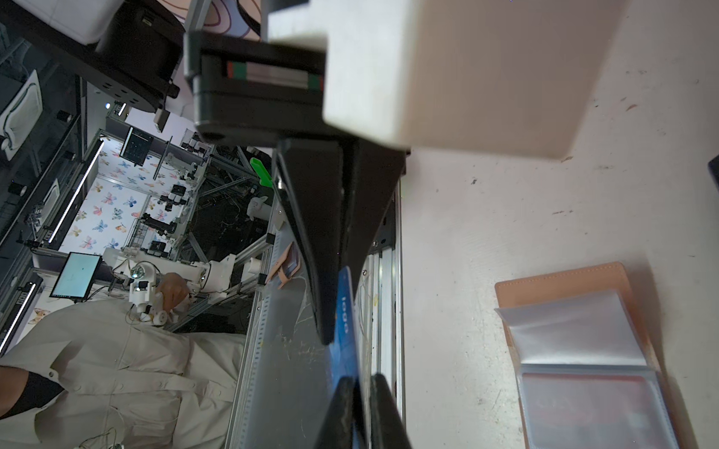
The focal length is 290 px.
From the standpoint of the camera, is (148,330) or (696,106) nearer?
(696,106)

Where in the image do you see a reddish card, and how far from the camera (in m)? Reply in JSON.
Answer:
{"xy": [598, 419], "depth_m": 0.216}

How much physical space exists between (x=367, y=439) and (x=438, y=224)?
34.9cm

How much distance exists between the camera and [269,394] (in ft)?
2.020

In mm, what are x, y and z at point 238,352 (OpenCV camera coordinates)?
(-383, 380, 909)

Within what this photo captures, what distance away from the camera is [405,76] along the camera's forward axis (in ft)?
0.107

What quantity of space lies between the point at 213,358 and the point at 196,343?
0.252ft

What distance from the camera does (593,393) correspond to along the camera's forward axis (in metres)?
0.224

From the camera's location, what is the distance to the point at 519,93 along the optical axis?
35 millimetres

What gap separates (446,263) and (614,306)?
0.603 feet

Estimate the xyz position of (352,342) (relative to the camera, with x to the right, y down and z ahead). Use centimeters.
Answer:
(-0.3, 3.9, 10.1)

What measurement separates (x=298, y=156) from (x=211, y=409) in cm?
95.3

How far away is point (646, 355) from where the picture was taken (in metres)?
0.212

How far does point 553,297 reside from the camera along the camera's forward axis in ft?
0.841

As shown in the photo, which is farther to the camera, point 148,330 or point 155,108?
point 148,330

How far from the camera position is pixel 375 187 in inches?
4.16

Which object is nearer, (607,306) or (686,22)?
(607,306)

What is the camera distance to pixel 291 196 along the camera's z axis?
0.330 ft
